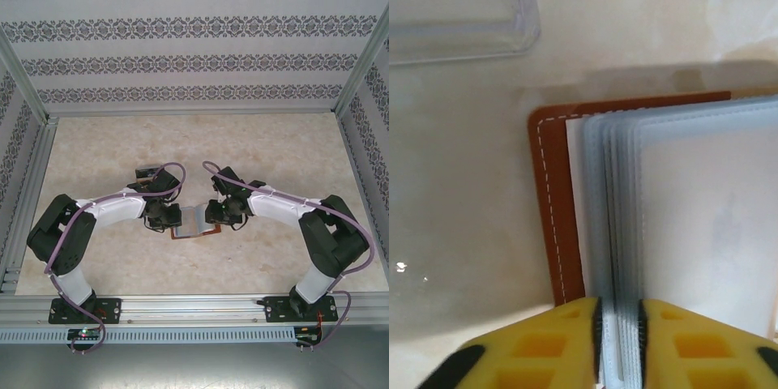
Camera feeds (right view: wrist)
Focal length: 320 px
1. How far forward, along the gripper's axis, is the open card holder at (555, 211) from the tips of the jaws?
5mm
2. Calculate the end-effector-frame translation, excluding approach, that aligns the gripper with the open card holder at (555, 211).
Left by 18mm, up by 32mm
